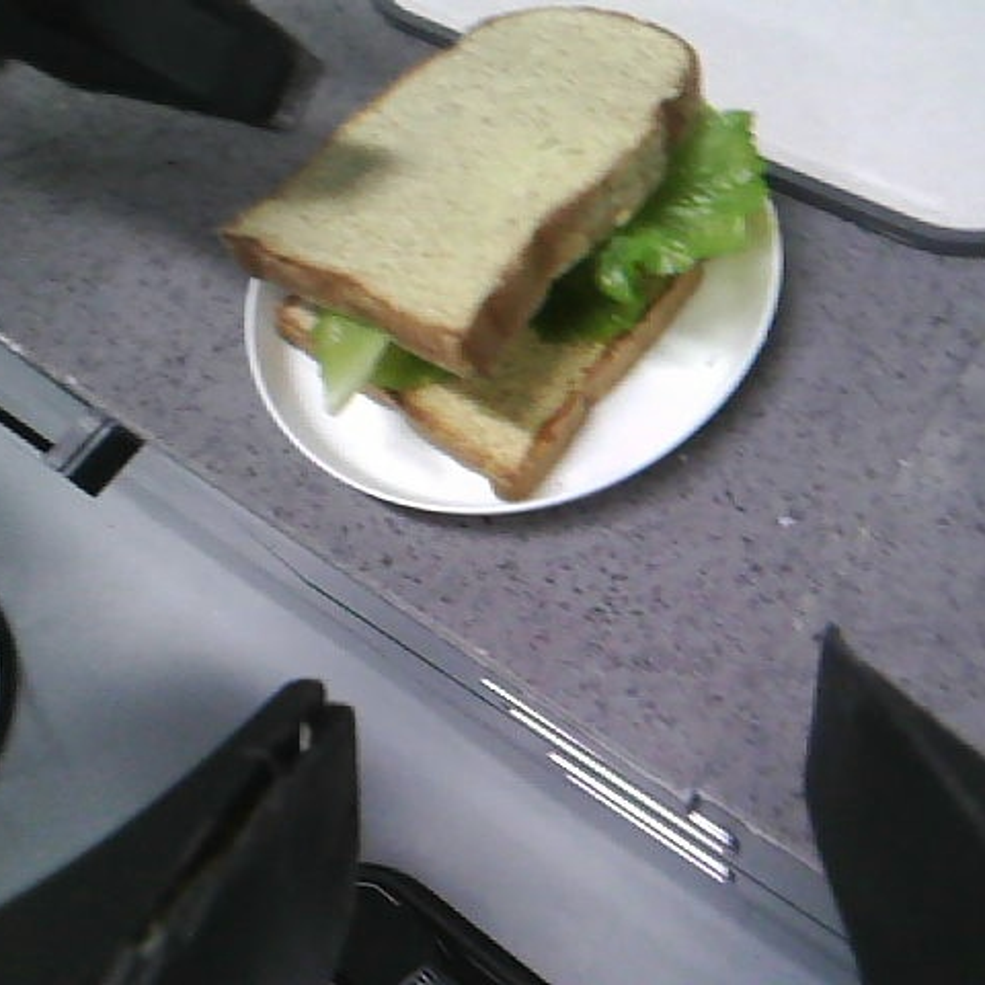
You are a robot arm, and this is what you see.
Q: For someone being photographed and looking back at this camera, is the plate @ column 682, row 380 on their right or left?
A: Left
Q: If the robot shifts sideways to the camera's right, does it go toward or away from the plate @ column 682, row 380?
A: Toward
